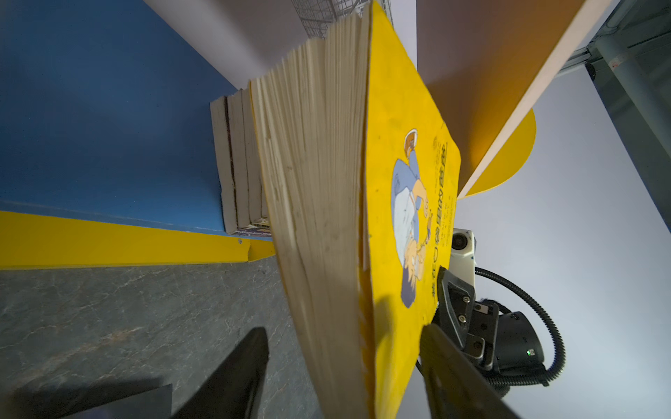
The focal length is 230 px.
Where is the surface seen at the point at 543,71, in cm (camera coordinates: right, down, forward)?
(10.1, -6.2, 11.6)

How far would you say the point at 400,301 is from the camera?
0.10 meters

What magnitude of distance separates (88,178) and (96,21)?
11.7 centimetres

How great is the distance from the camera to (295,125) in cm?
8.0

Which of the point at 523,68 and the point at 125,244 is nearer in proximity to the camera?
the point at 523,68

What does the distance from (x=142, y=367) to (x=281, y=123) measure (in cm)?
33.3

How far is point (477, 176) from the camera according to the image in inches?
10.64

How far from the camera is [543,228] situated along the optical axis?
674 mm

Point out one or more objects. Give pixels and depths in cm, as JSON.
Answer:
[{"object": "yellow book", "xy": [399, 182], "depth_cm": 10.1}]

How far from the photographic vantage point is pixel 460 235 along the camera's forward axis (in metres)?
0.31

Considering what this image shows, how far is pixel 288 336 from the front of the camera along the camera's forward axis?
0.53m

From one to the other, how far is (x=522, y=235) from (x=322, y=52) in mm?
822

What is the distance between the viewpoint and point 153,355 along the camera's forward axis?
0.27 meters

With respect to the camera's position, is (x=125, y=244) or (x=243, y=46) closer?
(x=125, y=244)

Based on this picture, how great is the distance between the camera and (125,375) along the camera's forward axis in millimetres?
246

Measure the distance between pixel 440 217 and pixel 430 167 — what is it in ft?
0.17

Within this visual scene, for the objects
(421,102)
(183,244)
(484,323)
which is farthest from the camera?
(183,244)

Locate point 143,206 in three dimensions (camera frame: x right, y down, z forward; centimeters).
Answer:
(-14.1, 0.0, 16.9)
